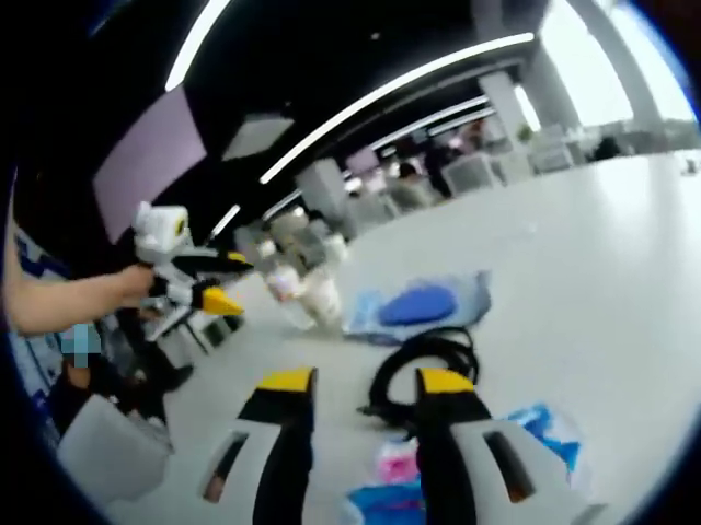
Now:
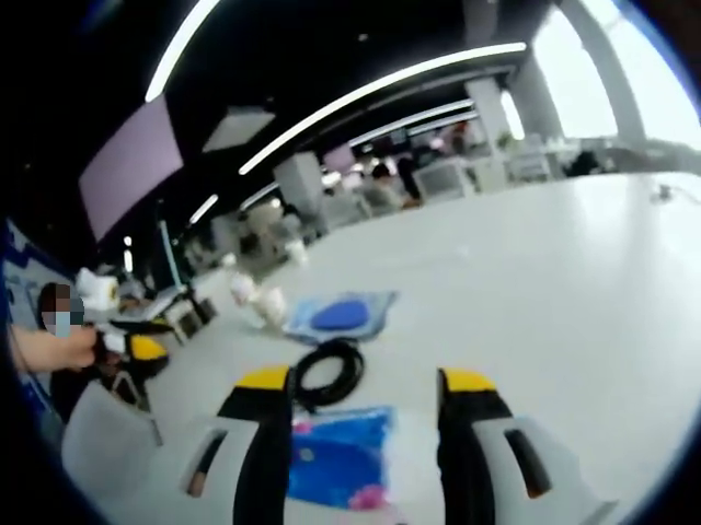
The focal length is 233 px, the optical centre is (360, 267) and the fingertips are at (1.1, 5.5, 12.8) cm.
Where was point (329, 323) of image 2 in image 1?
[405, 315]
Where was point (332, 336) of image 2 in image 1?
[415, 330]
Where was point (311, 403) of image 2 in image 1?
[402, 417]
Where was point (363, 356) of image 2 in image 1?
[471, 350]
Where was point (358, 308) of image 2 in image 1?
[441, 294]
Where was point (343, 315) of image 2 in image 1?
[422, 304]
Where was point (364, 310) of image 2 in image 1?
[448, 295]
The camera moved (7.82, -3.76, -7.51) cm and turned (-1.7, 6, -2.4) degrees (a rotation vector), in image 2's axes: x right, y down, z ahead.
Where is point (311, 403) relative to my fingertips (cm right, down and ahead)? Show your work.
In image 1: (402, 417)
Lens distortion: too large to triangulate
Estimated depth ~ 23.2 cm
Right of the camera ~ -5.7 cm
Down from the camera ~ 15.7 cm
From the fingertips = (right, down, depth) - fingertips = (-5.7, 15.7, 23.2) - (1.1, 5.5, 12.8) = (-6.8, 10.2, 10.4) cm
Between the fingers? no
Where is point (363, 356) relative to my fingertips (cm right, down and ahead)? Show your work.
In image 1: (471, 350)
Lens distortion: too large to triangulate
Estimated depth ~ 28.4 cm
Right of the camera ~ 0.3 cm
Down from the camera ~ 11.4 cm
From the fingertips = (right, down, depth) - fingertips = (0.3, 11.4, 28.4) - (1.1, 5.5, 12.8) = (-0.8, 5.9, 15.6) cm
Between the fingers? no
